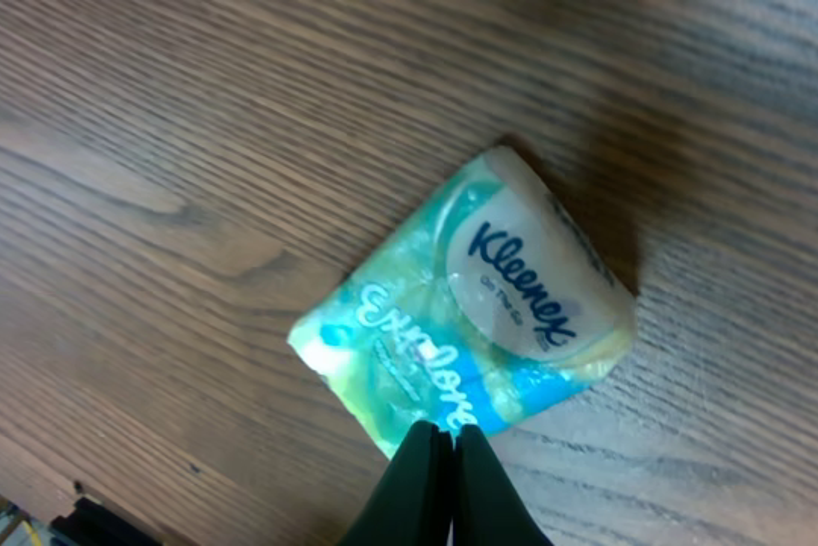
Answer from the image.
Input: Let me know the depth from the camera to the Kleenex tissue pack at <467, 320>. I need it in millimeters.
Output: 104 mm.
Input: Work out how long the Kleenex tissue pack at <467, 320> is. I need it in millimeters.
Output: 72 mm.
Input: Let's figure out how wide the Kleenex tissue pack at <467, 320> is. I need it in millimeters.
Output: 51 mm.
